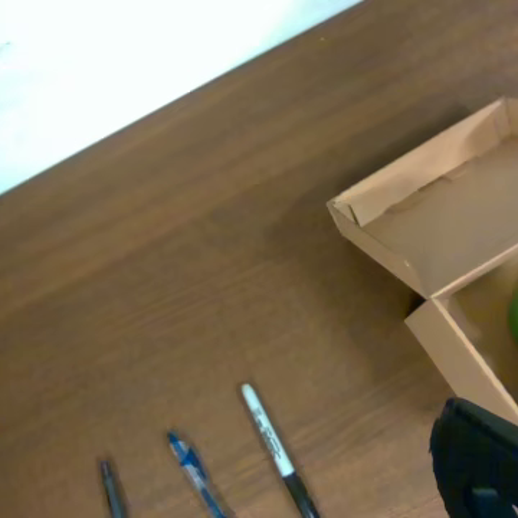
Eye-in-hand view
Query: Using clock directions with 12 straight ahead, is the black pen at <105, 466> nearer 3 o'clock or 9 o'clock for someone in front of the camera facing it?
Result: 3 o'clock.
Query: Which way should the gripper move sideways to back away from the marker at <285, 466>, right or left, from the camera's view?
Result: Left.
